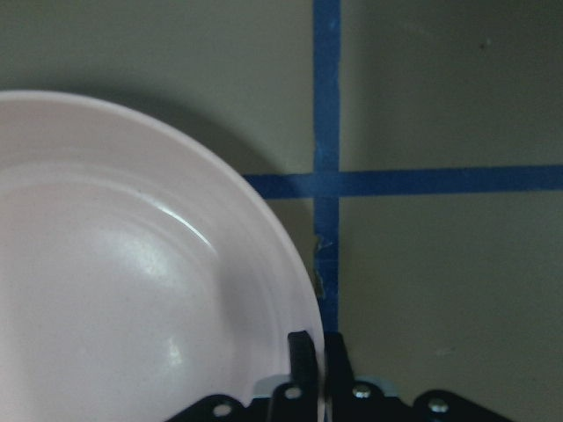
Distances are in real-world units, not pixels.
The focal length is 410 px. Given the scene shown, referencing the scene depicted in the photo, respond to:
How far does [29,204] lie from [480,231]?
0.588 feet

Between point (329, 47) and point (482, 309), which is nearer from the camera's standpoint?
point (329, 47)

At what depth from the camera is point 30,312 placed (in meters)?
0.168

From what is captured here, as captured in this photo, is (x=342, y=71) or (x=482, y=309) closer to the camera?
(x=342, y=71)

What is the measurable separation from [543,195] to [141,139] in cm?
15.7

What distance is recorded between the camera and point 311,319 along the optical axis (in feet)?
0.500

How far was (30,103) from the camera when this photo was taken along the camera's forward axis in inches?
5.43

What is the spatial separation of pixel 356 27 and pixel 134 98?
87mm

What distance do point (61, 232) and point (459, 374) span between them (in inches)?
7.02

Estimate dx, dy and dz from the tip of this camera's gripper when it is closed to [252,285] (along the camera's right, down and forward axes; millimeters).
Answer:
(-25, -28, 3)

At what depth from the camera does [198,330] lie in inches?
6.76

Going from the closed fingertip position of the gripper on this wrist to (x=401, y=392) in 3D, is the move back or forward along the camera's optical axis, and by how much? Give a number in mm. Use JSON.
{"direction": "forward", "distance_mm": 22}

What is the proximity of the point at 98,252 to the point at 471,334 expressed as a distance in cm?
16.0

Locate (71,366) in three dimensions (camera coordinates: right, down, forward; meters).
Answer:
(-0.091, 0.066, 0.174)

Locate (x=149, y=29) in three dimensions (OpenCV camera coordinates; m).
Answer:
(-0.049, -0.067, 0.150)

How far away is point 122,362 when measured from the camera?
17.4 centimetres

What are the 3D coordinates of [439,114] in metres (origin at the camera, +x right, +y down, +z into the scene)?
(0.060, -0.038, 0.157)

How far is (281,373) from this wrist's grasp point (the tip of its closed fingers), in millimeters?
18

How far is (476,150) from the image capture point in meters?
0.160

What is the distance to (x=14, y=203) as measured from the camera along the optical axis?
15.7cm

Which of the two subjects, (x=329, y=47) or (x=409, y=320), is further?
(x=409, y=320)

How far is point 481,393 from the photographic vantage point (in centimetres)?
18.3

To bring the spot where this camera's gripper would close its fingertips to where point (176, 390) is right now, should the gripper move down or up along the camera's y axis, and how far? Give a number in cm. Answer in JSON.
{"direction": "down", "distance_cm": 2.0}

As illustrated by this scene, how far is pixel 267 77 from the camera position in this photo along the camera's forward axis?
0.154 metres

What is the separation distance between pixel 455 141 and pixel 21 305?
187mm
